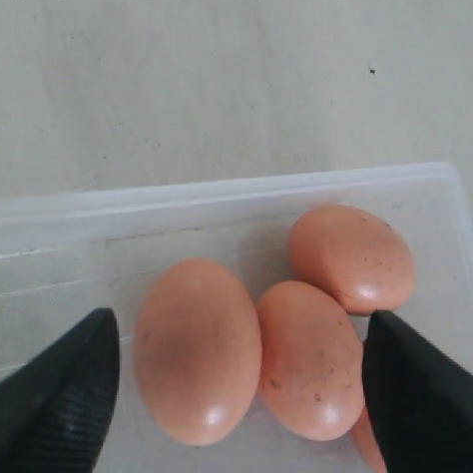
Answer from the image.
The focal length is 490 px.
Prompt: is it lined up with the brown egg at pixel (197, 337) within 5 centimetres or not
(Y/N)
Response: Y

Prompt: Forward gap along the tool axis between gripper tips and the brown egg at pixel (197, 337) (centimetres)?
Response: 2.2 centimetres

